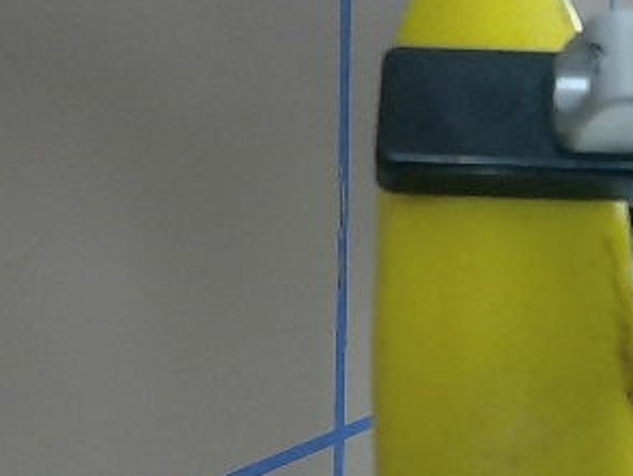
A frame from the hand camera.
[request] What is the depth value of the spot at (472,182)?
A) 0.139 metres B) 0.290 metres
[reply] A)
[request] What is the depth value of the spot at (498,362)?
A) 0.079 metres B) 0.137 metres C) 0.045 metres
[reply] B)
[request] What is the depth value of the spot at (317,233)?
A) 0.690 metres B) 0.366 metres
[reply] A)
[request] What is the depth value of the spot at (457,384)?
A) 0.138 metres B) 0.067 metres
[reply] A)
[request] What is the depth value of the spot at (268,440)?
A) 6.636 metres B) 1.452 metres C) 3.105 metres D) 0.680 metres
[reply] D)
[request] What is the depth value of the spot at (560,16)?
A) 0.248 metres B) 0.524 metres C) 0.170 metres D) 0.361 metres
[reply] C)
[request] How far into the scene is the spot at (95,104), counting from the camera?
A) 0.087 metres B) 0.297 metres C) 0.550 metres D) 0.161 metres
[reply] C)
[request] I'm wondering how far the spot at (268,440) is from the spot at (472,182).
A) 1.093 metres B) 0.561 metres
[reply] B)
